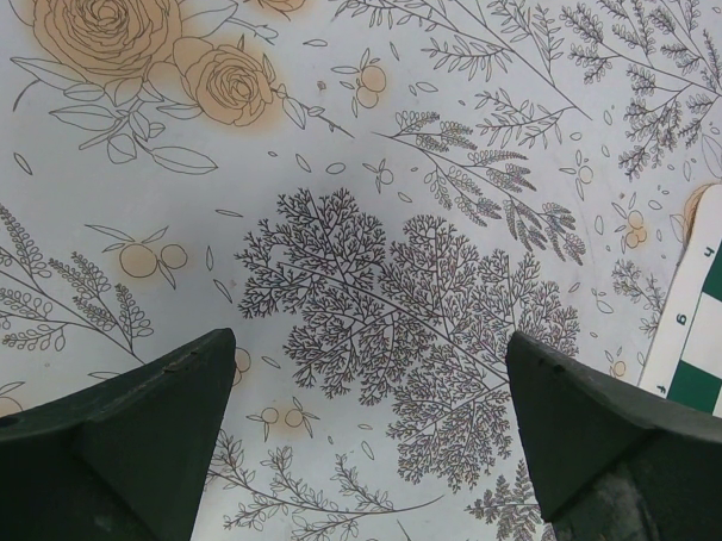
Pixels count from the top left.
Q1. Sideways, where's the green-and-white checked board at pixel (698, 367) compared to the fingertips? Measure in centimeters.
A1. right 17 centimeters

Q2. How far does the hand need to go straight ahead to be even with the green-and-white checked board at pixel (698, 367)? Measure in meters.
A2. ~0.04 meters

